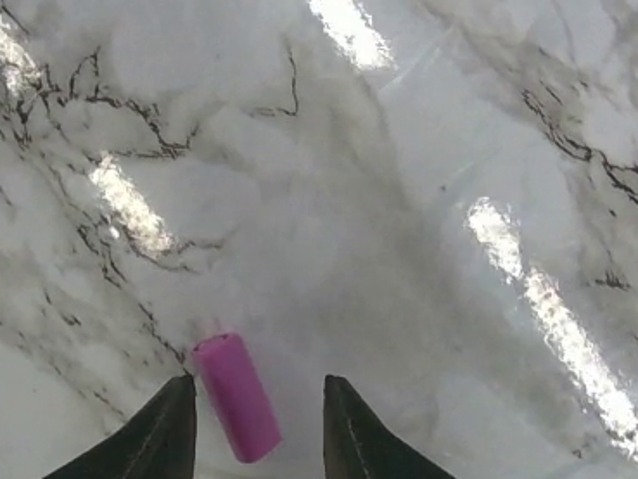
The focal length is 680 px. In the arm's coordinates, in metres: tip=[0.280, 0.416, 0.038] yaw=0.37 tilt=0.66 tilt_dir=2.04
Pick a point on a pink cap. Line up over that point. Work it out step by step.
Pink cap: pixel (222, 358)
Spot straight below the gripper: (268, 363)
Error right in the picture ≈ -0.010 m
Error up in the picture ≈ 0.003 m
Picture right, in the arm's axes = (cos(yaw), sin(yaw)) = (cos(0.37), sin(0.37)) = (0.932, 0.362)
Picture up, in the arm's axes = (-sin(yaw), cos(yaw)) = (-0.362, 0.932)
Move = error right * picture right + error up * picture up = -0.010 * (0.932, 0.362) + 0.003 * (-0.362, 0.932) = (-0.010, -0.001) m
New position = tip + move = (0.280, 0.416) + (-0.010, -0.001) = (0.270, 0.415) m
Length of the move = sqrt((-0.010)^2 + (-0.001)^2) = 0.010 m
Lined up already (within 0.02 m)? 0.010 < 0.02, so yes
